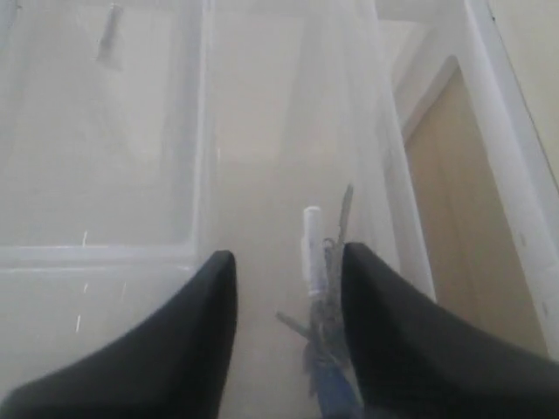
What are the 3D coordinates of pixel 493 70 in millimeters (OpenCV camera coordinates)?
(106, -59, 214)

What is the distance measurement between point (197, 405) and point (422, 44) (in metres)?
0.25

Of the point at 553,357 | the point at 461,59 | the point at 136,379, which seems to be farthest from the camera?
the point at 461,59

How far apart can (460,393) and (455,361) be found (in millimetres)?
11

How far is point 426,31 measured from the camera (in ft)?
0.86

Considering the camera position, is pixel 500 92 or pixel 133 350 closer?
pixel 133 350

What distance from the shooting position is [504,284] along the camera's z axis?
20.9 cm

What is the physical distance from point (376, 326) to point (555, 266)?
0.13 m

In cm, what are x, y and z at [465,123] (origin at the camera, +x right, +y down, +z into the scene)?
(10.4, -3.7, 24.0)

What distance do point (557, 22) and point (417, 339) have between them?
17.3 cm

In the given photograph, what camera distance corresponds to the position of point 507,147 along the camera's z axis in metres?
0.20

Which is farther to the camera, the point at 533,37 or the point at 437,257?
the point at 437,257

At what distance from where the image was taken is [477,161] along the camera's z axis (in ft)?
0.76

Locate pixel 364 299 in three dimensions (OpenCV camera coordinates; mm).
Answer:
(19, 24, 93)

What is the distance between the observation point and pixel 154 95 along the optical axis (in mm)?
182

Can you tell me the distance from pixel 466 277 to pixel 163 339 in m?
0.21

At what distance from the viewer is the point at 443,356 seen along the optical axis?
0.06 meters

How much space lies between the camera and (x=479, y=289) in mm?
231

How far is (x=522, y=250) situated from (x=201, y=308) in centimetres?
15.6

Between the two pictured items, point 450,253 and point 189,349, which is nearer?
point 189,349

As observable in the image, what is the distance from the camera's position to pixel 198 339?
0.314 feet

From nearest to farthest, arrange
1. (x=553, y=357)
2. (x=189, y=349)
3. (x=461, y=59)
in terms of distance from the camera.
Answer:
(x=189, y=349), (x=553, y=357), (x=461, y=59)

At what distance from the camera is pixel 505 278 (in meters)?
0.21
